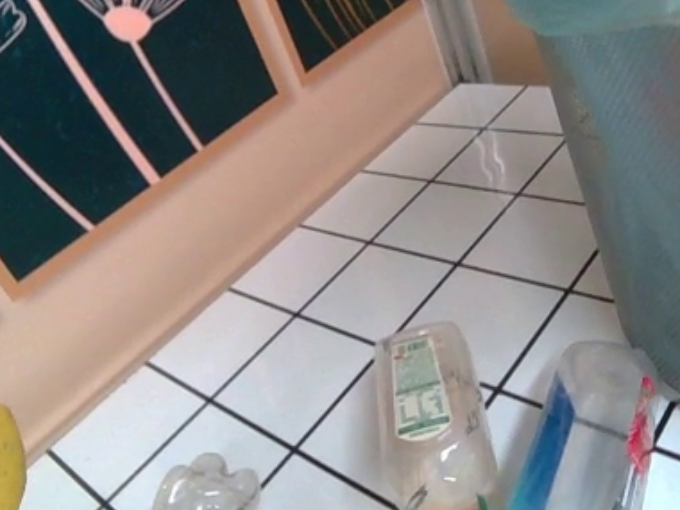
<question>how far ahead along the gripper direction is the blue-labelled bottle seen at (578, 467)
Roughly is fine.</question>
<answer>Around 0.20 m</answer>
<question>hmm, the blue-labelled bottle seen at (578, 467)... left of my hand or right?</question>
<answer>Right</answer>
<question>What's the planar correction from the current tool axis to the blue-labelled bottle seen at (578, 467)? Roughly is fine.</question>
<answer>0.11 m to the right; 0.23 m down</answer>
